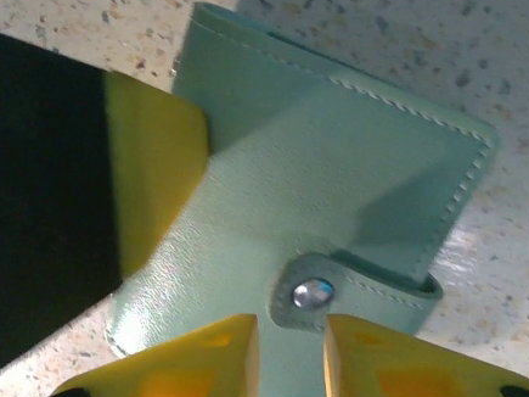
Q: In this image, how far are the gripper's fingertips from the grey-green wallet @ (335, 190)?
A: About 34 millimeters from the grey-green wallet @ (335, 190).
